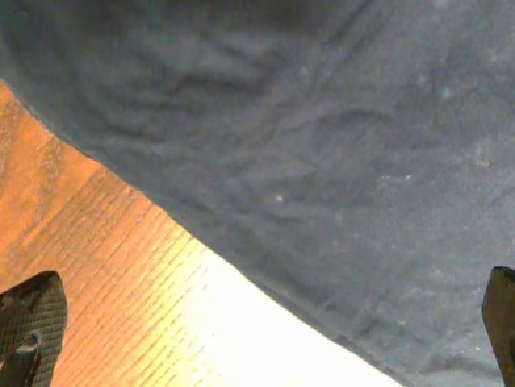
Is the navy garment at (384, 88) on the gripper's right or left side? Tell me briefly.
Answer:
With respect to the fingers, the navy garment at (384, 88) is located on the right.
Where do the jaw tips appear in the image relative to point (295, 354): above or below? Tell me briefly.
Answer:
The jaw tips appear above point (295, 354) in the image.
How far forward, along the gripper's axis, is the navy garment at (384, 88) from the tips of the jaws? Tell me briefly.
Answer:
The axial distance from the jaws to the navy garment at (384, 88) is 4.0 inches.
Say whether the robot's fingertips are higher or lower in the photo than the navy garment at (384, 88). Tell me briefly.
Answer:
The robot's fingertips are lower in the photo.
